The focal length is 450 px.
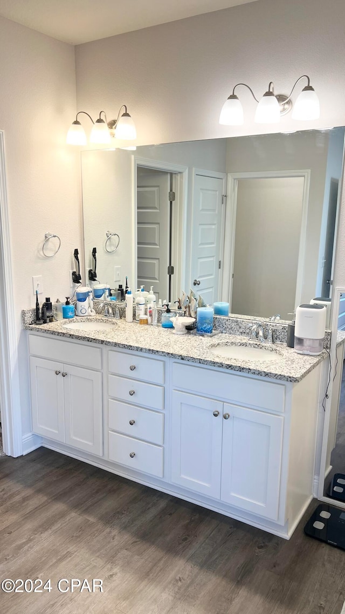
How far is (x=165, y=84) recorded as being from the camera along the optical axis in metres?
2.67

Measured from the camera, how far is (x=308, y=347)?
2287 millimetres

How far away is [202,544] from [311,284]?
1407 millimetres

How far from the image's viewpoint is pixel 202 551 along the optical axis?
210 centimetres

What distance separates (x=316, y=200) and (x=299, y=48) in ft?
2.44

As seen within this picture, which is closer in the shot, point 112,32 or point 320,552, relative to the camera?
point 320,552

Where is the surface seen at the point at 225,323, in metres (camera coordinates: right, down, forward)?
(0.31, 0.10, 2.67)

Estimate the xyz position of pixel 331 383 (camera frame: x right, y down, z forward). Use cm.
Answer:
(84, 40, 237)

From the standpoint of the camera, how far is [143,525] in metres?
2.27

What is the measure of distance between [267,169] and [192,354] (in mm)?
1075

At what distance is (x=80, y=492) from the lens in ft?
8.34

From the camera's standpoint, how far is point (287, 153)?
2.34m

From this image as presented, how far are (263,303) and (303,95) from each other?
3.52ft

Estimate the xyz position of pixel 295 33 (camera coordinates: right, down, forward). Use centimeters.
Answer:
(61, -134, 221)

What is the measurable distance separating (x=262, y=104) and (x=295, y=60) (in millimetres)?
276

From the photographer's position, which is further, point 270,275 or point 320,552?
point 270,275

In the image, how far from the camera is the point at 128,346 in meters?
2.40

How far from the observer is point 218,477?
7.32ft

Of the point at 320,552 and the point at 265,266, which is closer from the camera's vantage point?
the point at 320,552

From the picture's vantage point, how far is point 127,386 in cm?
248

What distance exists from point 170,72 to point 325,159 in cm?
108
